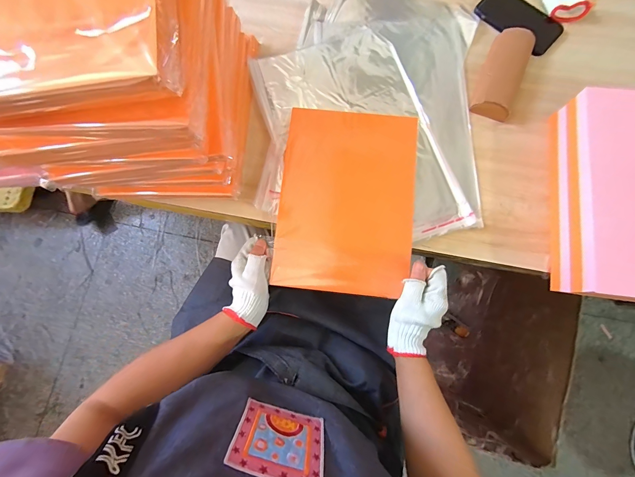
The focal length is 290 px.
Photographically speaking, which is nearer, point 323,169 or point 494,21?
point 323,169

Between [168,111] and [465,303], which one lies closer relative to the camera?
[168,111]

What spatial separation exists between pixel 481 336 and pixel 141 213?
4.985 feet

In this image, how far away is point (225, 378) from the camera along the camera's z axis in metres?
0.322

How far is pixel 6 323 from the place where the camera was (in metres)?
1.153

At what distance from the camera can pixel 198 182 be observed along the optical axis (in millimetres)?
409

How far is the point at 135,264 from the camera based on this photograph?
3.969ft

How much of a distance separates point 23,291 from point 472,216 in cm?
163.1

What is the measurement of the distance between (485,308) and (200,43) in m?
1.299

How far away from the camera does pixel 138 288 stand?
3.937ft

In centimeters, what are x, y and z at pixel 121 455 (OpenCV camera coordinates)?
(-13.8, 15.3, 20.3)

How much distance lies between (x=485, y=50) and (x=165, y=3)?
21.46 inches

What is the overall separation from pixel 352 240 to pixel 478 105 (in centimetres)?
31.8

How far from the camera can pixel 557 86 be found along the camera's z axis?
1.711ft

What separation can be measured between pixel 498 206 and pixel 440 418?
33.3 centimetres

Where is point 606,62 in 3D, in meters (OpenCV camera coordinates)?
(0.537, -0.327, 0.536)

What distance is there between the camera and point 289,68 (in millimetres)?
515

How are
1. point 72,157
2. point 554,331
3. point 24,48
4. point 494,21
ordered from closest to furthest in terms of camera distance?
point 24,48 → point 72,157 → point 494,21 → point 554,331

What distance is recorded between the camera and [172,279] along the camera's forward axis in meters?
1.207

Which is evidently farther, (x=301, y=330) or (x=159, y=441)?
(x=301, y=330)

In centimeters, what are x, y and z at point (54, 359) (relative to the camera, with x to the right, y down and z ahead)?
(-104.3, 47.8, 114.4)

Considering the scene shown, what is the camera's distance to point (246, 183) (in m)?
0.477

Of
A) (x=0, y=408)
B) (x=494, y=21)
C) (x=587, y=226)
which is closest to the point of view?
(x=587, y=226)
